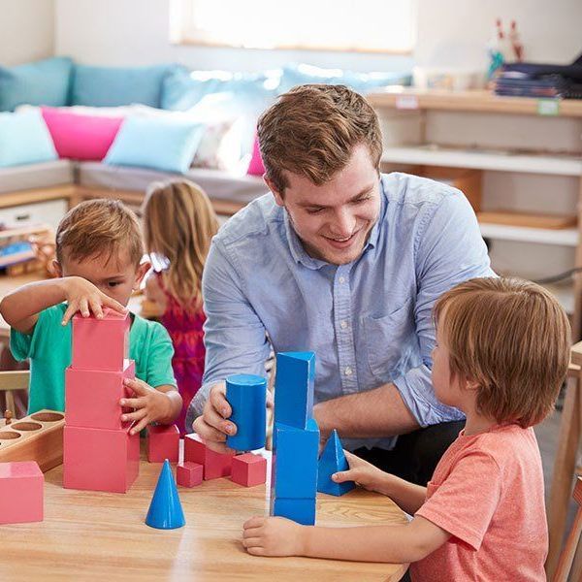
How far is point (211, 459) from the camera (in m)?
2.471
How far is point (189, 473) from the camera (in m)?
2.435
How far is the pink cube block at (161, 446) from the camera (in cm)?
252.2
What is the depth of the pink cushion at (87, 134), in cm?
772.5
